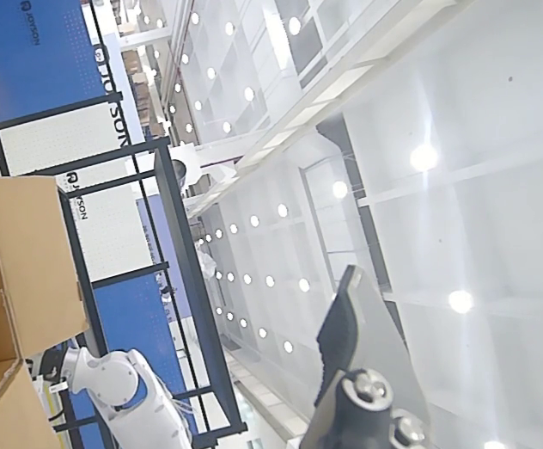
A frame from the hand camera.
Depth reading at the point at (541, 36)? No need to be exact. 4.2 m.
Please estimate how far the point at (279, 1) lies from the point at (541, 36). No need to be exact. I get 2.9 m.
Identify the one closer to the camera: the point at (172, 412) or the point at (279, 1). The point at (172, 412) is nearer the lens.
